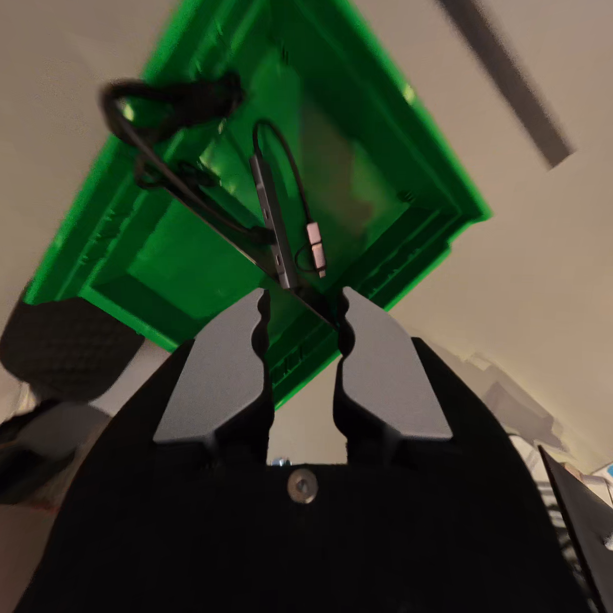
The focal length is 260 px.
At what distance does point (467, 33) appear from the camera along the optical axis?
21.5 centimetres

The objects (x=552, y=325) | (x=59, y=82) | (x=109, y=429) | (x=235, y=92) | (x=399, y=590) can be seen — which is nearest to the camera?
(x=399, y=590)

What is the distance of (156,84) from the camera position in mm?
147

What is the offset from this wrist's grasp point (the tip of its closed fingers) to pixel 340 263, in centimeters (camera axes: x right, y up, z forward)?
(3.9, 4.2, 14.6)

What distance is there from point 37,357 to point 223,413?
38.6cm

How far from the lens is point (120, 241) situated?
0.232 meters

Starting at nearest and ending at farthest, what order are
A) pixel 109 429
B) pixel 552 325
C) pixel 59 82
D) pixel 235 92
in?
pixel 109 429 < pixel 235 92 < pixel 59 82 < pixel 552 325

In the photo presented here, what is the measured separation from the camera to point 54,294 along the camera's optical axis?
8.41 inches

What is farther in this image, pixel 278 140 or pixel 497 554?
pixel 278 140

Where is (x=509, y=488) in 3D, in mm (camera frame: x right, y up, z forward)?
(42, -38, 53)

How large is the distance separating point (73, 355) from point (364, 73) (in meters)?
0.403

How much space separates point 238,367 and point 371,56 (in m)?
0.182

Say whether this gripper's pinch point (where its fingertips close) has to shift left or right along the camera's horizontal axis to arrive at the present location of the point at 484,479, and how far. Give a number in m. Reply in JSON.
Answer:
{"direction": "right", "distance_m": 0.039}

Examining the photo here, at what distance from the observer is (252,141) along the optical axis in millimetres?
241

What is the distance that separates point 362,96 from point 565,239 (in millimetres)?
287

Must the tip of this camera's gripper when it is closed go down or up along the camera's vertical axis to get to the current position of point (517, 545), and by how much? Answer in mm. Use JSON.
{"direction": "down", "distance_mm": 49}

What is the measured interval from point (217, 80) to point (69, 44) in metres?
0.152

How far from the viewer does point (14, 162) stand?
244 mm

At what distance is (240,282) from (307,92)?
19.2 centimetres

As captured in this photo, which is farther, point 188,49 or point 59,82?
point 59,82

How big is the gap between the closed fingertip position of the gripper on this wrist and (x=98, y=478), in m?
0.109

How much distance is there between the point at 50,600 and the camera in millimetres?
40

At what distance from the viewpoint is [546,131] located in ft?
0.808

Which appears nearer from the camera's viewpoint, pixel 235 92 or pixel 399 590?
pixel 399 590

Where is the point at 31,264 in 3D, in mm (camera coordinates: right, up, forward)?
(-303, 46, 283)

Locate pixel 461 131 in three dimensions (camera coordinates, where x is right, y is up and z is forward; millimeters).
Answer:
(147, 166, 245)

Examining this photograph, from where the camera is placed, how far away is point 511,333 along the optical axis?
1.207ft
